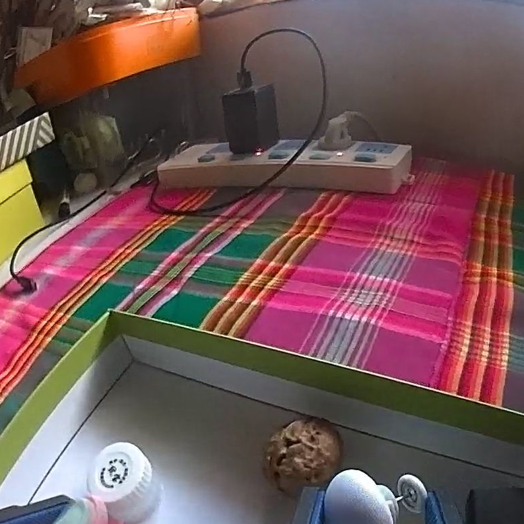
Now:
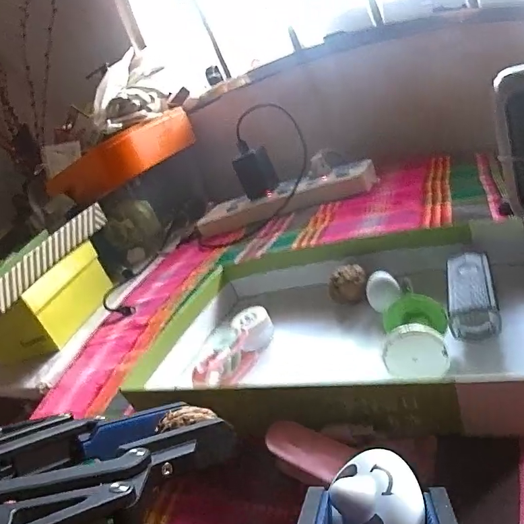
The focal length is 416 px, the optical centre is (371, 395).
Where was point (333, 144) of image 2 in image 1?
[367, 109]
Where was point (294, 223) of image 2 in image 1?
[277, 211]
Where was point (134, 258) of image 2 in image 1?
[81, 186]
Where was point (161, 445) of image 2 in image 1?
moved
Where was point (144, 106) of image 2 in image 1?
out of view
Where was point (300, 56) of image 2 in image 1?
out of view
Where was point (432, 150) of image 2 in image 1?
[492, 158]
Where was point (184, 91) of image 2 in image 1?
out of view
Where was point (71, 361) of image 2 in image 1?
out of view
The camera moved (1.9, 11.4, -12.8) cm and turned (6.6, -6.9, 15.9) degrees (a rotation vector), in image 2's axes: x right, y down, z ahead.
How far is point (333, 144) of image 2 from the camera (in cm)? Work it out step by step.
Match in image 1: (367, 109)
Lens distortion: too large to triangulate
Estimated depth ~ 56.2 cm
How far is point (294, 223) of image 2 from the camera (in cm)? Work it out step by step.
Match in image 1: (277, 211)
Lens distortion: too large to triangulate
Estimated depth ~ 45.3 cm
